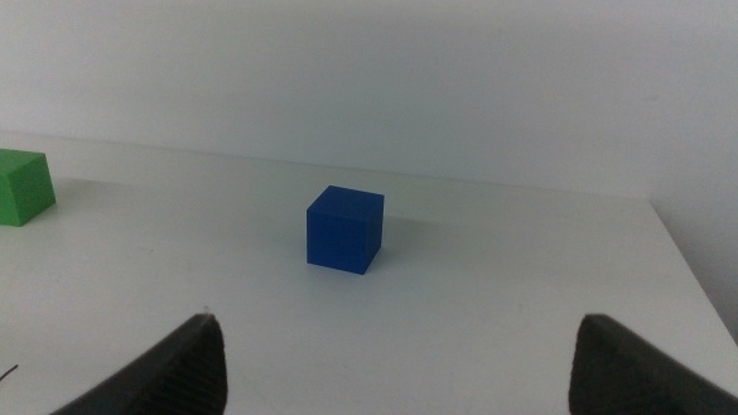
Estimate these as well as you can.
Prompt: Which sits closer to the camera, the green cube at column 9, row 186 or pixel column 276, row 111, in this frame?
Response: In the depth comparison of the green cube at column 9, row 186 and pixel column 276, row 111, the closer one is the green cube at column 9, row 186.

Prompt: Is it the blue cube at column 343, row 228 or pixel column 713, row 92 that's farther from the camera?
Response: Of the two, the blue cube at column 343, row 228 and pixel column 713, row 92, the farther is pixel column 713, row 92.

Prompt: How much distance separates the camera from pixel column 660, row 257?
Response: The picture puts pixel column 660, row 257 at a depth of 51.0 centimeters.

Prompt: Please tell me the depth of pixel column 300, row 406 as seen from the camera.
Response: Relative to the camera, pixel column 300, row 406 sits at a depth of 33.5 centimeters.

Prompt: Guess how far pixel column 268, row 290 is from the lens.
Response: Pixel column 268, row 290 appears at a camera distance of 43.6 centimeters.

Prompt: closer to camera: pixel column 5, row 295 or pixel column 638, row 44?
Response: Comparing pixel column 5, row 295 with pixel column 638, row 44, the nearer to the camera is pixel column 5, row 295.

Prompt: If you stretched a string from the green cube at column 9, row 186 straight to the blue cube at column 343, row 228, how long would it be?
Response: The distance of the green cube at column 9, row 186 from the blue cube at column 343, row 228 is about 29.4 centimeters.

